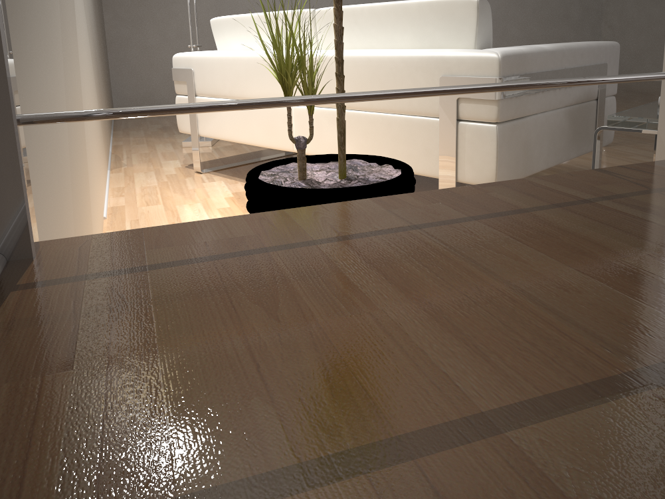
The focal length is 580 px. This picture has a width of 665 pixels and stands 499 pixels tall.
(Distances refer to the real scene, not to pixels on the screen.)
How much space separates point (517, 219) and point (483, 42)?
138 cm

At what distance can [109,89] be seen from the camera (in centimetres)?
465

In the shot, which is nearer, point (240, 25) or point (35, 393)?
point (35, 393)

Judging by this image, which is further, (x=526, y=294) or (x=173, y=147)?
(x=173, y=147)

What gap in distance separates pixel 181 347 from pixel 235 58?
2.20m

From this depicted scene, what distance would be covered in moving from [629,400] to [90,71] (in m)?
2.31

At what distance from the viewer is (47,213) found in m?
0.81

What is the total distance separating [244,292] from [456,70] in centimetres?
140

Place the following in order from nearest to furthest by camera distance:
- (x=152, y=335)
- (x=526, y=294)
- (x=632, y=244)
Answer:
(x=152, y=335), (x=526, y=294), (x=632, y=244)

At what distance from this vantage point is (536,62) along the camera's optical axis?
1.67 meters

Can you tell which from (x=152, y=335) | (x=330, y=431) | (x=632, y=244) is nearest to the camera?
(x=330, y=431)

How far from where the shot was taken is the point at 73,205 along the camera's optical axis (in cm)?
115

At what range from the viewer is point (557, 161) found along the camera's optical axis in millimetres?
1907

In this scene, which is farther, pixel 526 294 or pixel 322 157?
pixel 322 157

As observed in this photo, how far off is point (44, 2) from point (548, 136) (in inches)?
58.1

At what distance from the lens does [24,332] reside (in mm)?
379

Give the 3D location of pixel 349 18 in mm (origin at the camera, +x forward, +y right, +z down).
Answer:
(2038, 61, -844)

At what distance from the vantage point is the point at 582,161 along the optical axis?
2792 mm

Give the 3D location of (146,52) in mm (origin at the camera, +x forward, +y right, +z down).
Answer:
(5457, -1820, -1913)

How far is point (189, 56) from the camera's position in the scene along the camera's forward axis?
261cm

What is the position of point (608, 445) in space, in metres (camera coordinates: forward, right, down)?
(0.27, 0.12, 0.08)

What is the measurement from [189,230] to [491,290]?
0.94 feet

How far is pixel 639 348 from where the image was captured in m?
0.34
